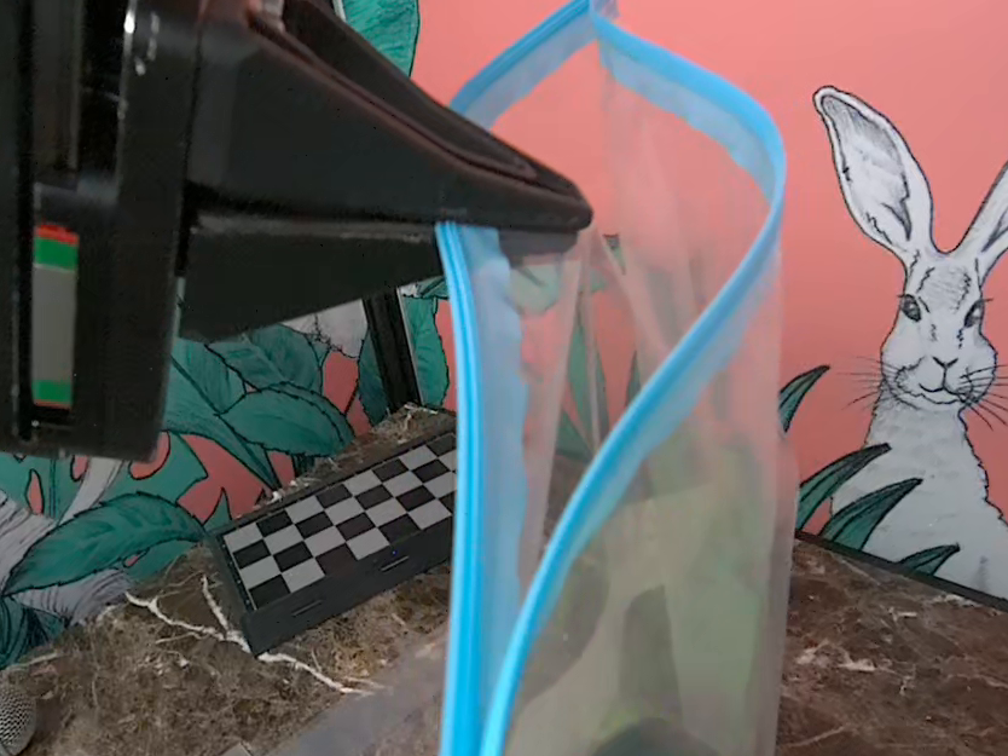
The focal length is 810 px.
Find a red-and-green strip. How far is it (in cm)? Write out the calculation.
Location: (52, 315)
Opposite edges: (52, 409), (55, 226)
Span in the image = sqrt((55 - 52)^2 + (409 - 226)^2) = 183 px
Physical span: about 2.7 cm
Depth = focal length * physical span / span in the image = 810 * 2.7 / 183 = 12.0 cm
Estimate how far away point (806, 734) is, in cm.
46.2
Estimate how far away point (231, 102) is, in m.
0.106
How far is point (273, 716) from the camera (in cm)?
55.5
